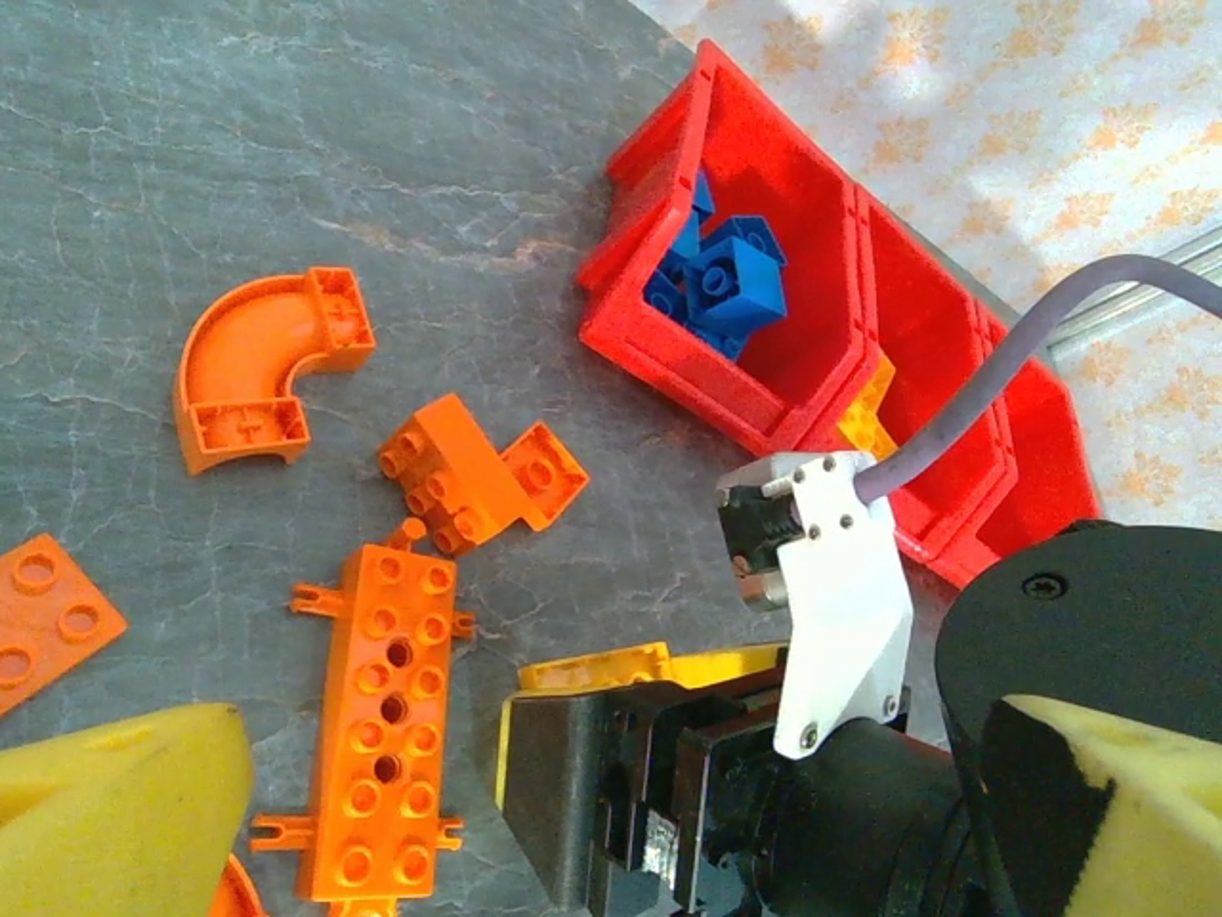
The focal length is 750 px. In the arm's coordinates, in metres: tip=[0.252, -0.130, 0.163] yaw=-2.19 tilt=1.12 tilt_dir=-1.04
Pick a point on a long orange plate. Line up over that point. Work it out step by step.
Long orange plate: at (382, 717)
Spot straight below the gripper: (247, 814)
Offset right in the image ≈ 0.027 m
Offset up in the image ≈ 0.026 m
Image right, in the arm's axes = (cos(yaw), sin(yaw)) = (cos(-2.19), sin(-2.19)) = (-0.580, -0.814)
Image up, in the arm's axes = (-sin(yaw), cos(yaw)) = (0.814, -0.580)
Move = offset right * image right + offset up * image up = 0.027 * (-0.580, -0.814) + 0.026 * (0.814, -0.580) = (0.006, -0.037) m
New position = tip + move = (0.252, -0.130) + (0.006, -0.037) = (0.258, -0.167) m
Distance to move = sqrt(0.006^2 + (-0.037)^2) = 0.037 m
Already lined up (within 0.02 m)? 0.037 >= 0.02, so no
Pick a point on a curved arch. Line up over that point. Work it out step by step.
Curved arch: at (258, 363)
Spot straight below the gripper: (247, 814)
Offset right in the image ≈ -0.029 m
Offset up in the image ≈ 0.128 m
Image right, in the arm's axes = (cos(yaw), sin(yaw)) = (cos(-2.19), sin(-2.19)) = (-0.580, -0.814)
Image up, in the arm's axes = (-sin(yaw), cos(yaw)) = (0.814, -0.580)
Move = offset right * image right + offset up * image up = -0.029 * (-0.580, -0.814) + 0.128 * (0.814, -0.580) = (0.121, -0.051) m
New position = tip + move = (0.252, -0.130) + (0.121, -0.051) = (0.373, -0.181) m
Distance to move = sqrt(0.121^2 + (-0.051)^2) = 0.131 m
Already lined up (within 0.02 m)? 0.131 >= 0.02, so no
